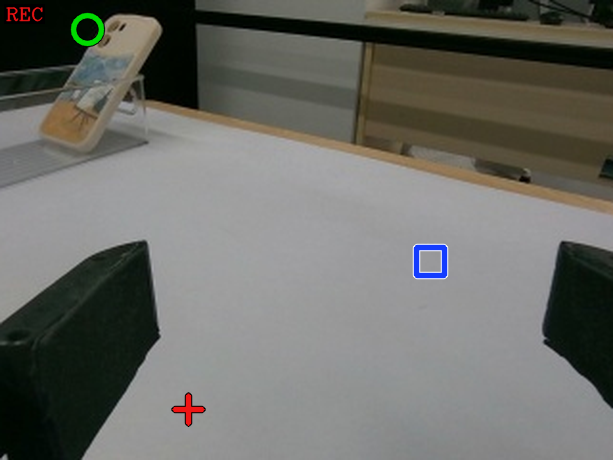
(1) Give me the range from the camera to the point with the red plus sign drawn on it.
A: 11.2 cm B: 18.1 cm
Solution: B
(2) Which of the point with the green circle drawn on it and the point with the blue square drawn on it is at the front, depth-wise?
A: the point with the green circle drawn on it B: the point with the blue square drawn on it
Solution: B
